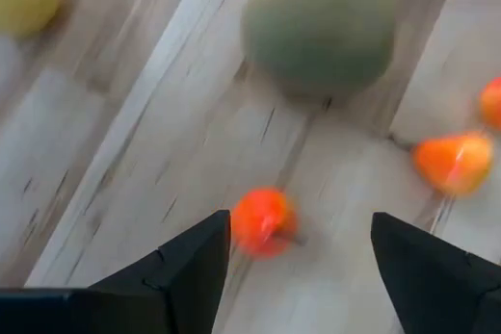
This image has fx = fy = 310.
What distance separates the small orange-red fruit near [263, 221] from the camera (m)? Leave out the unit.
0.132
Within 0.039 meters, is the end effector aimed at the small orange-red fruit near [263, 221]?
yes
